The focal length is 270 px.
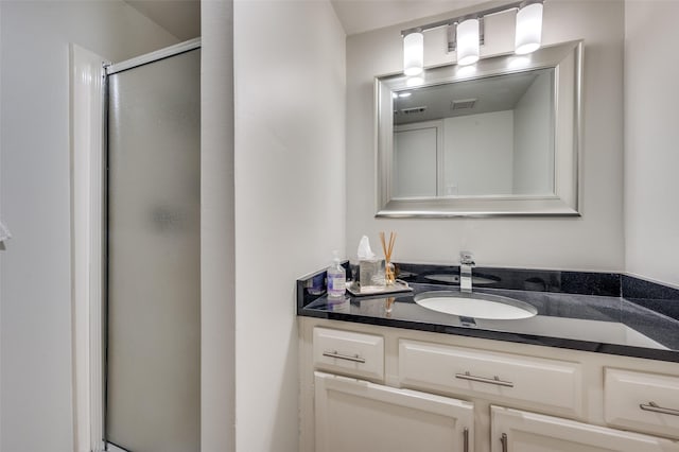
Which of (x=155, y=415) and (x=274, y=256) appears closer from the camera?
(x=274, y=256)

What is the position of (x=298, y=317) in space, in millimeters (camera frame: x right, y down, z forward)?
(-147, 331, 980)

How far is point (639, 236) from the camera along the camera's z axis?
3.28 ft

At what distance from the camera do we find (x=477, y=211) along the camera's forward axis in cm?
126

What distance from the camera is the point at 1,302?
853mm

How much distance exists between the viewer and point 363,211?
1.44m

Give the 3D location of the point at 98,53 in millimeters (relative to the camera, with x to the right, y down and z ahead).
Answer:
(-984, -703, 1107)

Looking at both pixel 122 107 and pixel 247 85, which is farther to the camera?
pixel 122 107

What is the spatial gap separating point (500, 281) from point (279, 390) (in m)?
1.00

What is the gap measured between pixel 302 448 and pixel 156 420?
571mm

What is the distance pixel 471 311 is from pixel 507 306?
133mm

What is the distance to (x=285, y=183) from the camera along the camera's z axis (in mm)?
899

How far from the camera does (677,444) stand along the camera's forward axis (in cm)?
62

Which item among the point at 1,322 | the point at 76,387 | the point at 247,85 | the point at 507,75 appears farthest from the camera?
the point at 507,75

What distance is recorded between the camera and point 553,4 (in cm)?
114

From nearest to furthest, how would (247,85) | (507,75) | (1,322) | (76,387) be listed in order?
(247,85)
(1,322)
(76,387)
(507,75)

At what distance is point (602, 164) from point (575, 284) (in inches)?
19.5

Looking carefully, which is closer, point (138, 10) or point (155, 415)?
point (155, 415)

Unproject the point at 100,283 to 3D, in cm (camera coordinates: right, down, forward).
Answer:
(-95, 23, 108)

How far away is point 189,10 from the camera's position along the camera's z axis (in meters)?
1.24

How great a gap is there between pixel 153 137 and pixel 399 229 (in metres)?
1.12

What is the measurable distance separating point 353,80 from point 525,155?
3.00 feet

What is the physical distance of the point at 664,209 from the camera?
894mm
